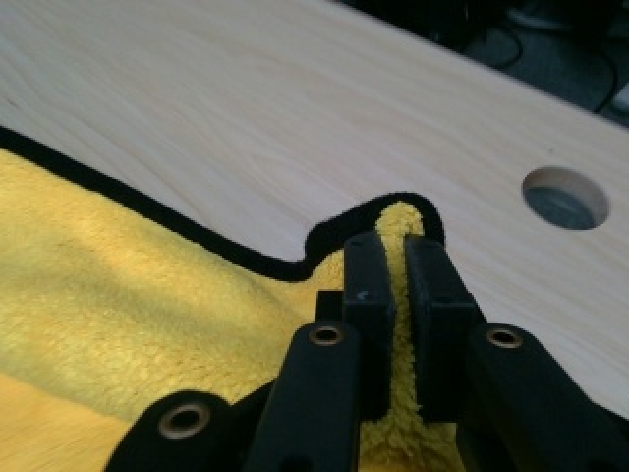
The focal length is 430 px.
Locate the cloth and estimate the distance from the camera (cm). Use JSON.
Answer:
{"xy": [79, 286], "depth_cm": 15.6}

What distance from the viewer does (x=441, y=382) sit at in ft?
0.236

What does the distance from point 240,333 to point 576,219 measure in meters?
0.204

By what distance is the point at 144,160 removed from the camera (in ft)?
0.897

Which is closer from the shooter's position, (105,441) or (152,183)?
(105,441)

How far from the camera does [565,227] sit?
0.748ft

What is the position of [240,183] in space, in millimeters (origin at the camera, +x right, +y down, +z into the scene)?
(-43, -31, 257)

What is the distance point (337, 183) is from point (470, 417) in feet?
0.643

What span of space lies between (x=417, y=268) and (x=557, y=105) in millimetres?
273

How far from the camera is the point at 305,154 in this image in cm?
27.0

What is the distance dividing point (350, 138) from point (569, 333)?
168mm

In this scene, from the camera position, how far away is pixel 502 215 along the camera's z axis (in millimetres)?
233

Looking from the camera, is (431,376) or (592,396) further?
(592,396)

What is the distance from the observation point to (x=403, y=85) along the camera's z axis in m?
0.309

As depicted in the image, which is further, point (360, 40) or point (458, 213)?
point (360, 40)

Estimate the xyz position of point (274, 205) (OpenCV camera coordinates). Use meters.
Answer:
(-0.022, -0.017, 0.246)

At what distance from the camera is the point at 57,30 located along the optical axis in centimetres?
37.5

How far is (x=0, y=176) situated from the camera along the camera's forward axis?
0.676 feet
